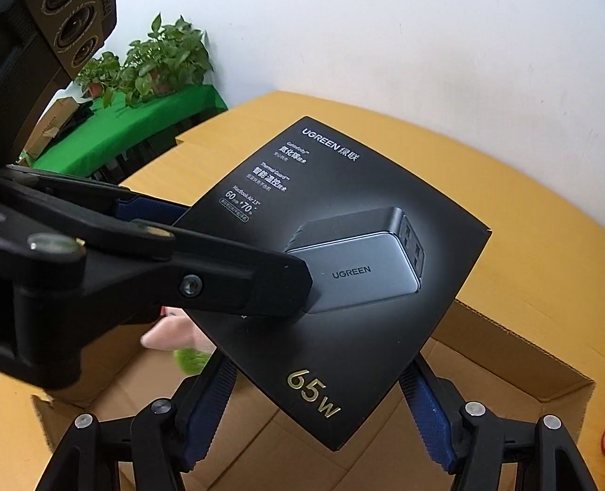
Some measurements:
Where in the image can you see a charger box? <366, 254>
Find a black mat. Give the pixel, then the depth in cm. The camera can't see the black mat from here.
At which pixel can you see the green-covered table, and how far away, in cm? <132, 123>, 89 cm
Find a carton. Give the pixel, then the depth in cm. <530, 347>, 21 cm
